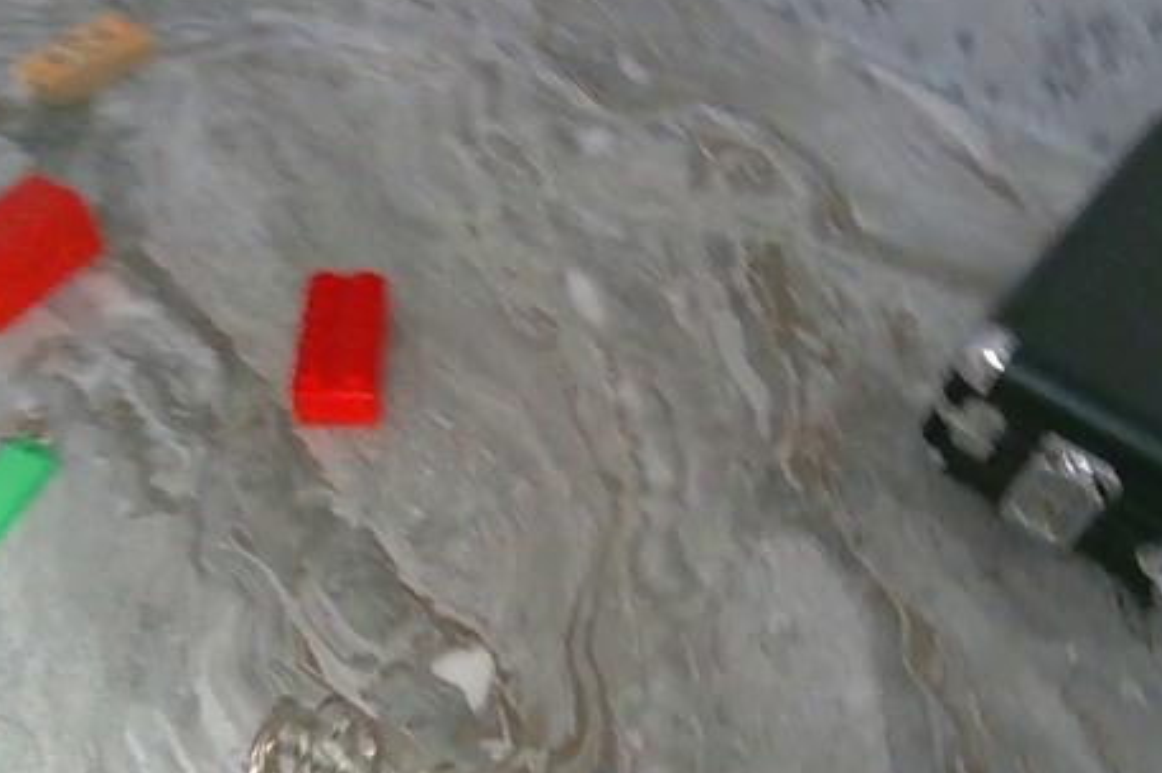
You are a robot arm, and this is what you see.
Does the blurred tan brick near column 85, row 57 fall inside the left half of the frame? yes
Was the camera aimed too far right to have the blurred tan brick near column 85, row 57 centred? yes
